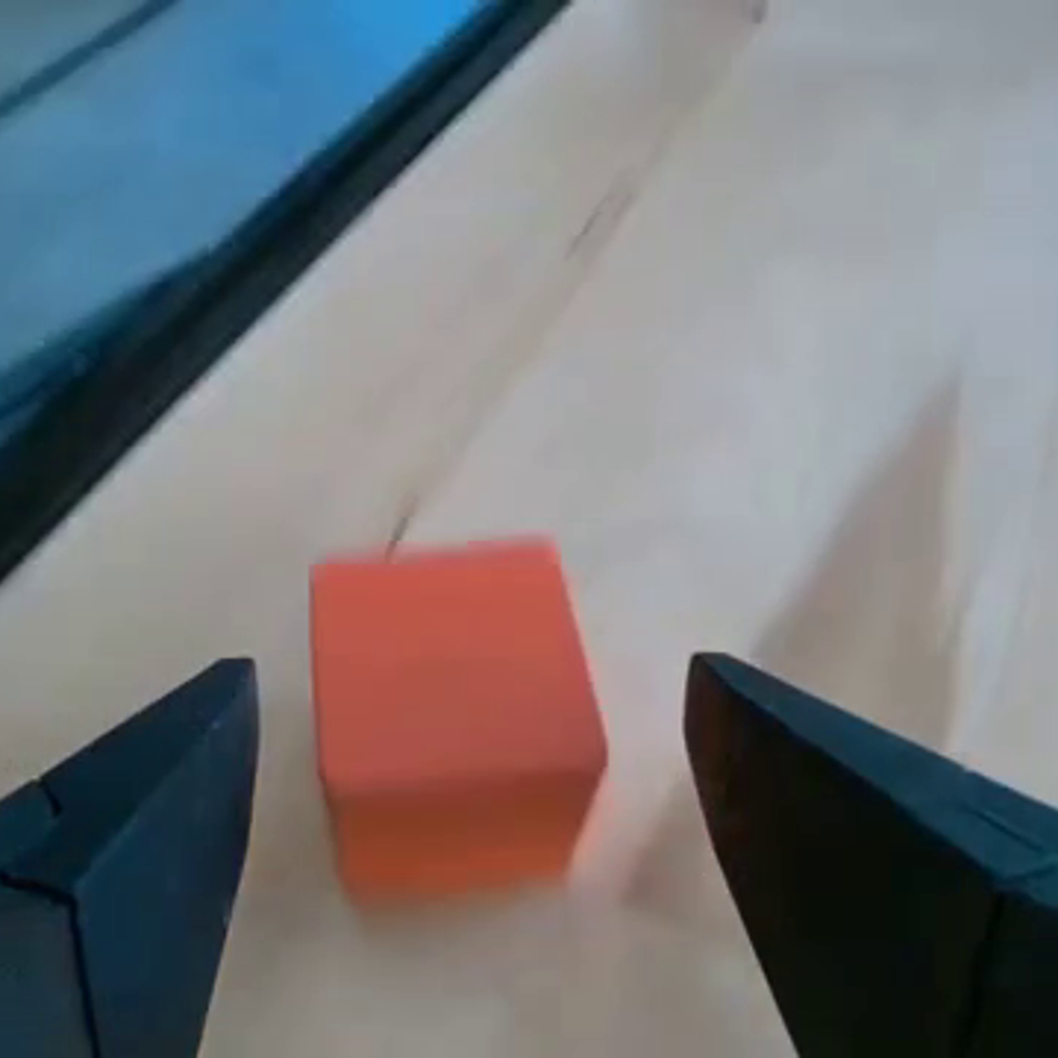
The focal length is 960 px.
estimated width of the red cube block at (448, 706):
2.8 centimeters.
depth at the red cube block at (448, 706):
9.6 centimeters.
